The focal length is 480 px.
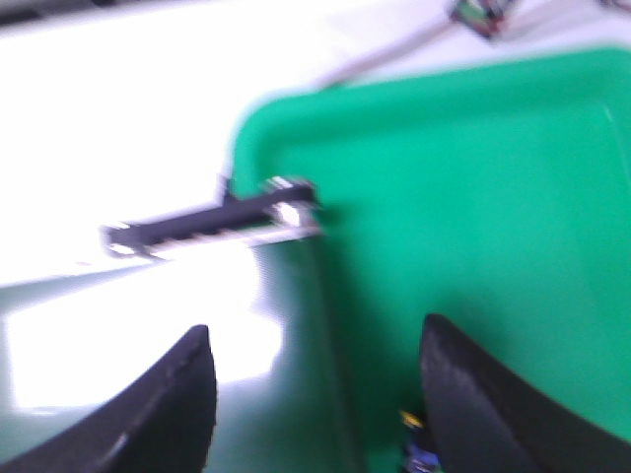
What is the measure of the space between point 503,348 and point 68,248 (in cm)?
26.3

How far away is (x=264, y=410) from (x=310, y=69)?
210 mm

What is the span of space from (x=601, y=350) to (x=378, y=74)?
209 millimetres

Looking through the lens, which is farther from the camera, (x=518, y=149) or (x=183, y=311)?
(x=518, y=149)

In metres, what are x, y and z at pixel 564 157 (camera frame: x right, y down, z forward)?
(0.154, -0.041, 0.298)

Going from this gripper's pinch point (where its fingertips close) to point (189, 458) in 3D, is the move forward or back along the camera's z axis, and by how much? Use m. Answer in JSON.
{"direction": "back", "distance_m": 0.023}

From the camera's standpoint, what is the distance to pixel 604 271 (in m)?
0.283

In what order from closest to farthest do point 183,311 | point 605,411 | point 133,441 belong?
point 133,441
point 183,311
point 605,411

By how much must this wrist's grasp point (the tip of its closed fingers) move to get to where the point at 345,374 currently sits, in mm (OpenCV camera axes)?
(12, 38, 109)

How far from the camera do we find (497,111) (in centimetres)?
30.1

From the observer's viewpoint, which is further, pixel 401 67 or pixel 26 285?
pixel 401 67

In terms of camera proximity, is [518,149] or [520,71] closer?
[520,71]

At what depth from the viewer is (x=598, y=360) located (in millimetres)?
273

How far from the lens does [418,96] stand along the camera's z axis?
11.11 inches

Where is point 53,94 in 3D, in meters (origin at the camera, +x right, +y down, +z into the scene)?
(-0.169, -0.086, 0.320)

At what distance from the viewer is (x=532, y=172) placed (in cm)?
29.7

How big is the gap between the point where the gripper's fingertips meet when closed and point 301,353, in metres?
0.110

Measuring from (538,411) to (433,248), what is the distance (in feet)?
0.726

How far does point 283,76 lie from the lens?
0.317 m

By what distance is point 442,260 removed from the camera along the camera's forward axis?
290mm

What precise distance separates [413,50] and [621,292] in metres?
0.191

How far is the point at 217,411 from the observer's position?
8.65 inches

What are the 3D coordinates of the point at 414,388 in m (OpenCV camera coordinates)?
(0.057, 0.092, 0.273)

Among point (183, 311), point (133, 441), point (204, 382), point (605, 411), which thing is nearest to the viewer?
point (133, 441)

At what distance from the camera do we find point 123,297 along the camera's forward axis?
22.9 centimetres

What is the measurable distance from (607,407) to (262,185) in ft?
0.740

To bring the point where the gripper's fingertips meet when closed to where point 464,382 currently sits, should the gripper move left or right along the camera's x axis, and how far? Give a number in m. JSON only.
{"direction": "right", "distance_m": 0.024}
